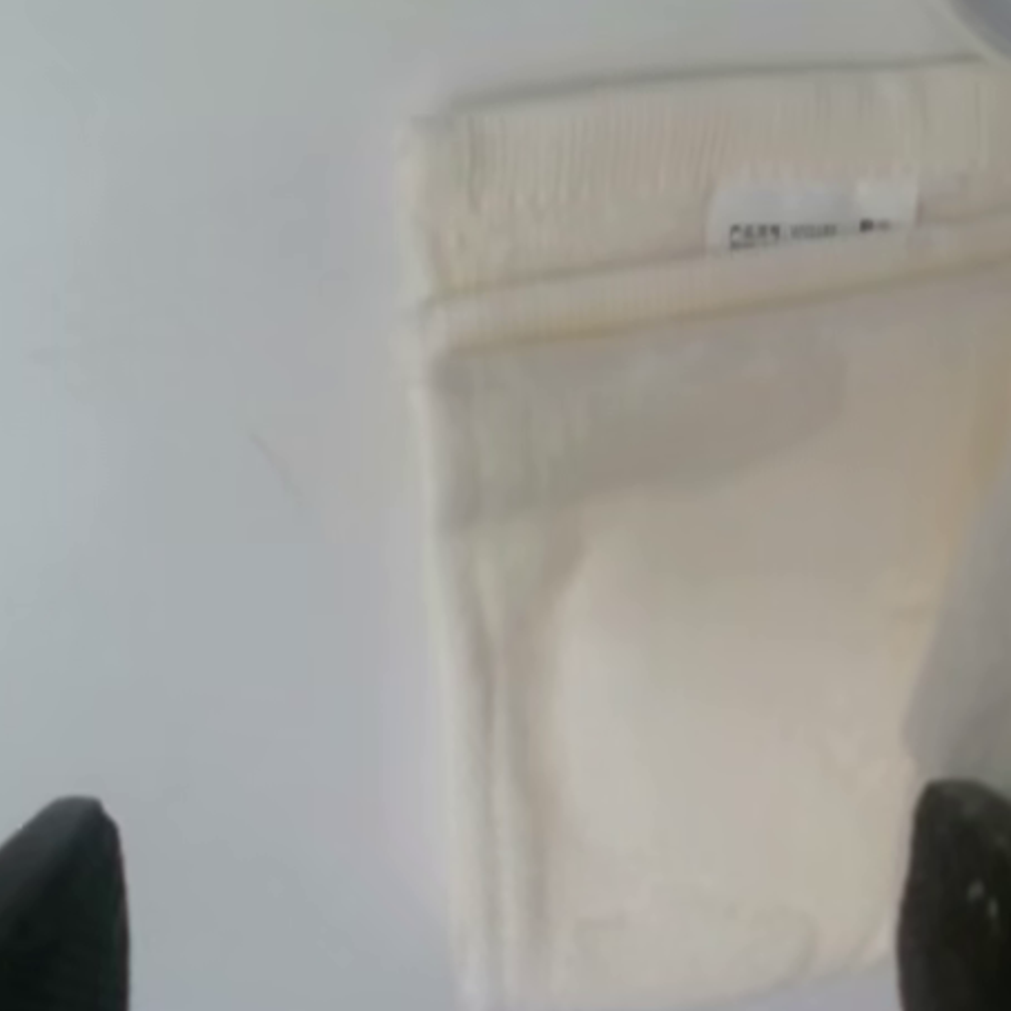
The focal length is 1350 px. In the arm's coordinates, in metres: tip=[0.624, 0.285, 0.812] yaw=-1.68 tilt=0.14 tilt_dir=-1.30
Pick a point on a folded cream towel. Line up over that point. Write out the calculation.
Folded cream towel: at (695, 642)
Going straight down, the gripper lands at: (412, 534)
Offset right in the image: about 0.042 m
Offset up in the image: about -0.019 m
Image right, in the arm's axes = (cos(yaw), sin(yaw)) = (cos(-1.68), sin(-1.68)) = (-0.109, -0.994)
Image up, in the arm's axes = (-sin(yaw), cos(yaw)) = (0.994, -0.109)
Move = offset right * image right + offset up * image up = 0.042 * (-0.109, -0.994) + (-0.019) * (0.994, -0.109) = (-0.023, -0.040) m
Target = tip + move = (0.624, 0.285) + (-0.023, -0.040) = (0.601, 0.245) m
Distance to move = sqrt((-0.023)^2 + (-0.040)^2) = 0.046 m
Already lined up (within 0.02 m)? 0.046 >= 0.02, so no
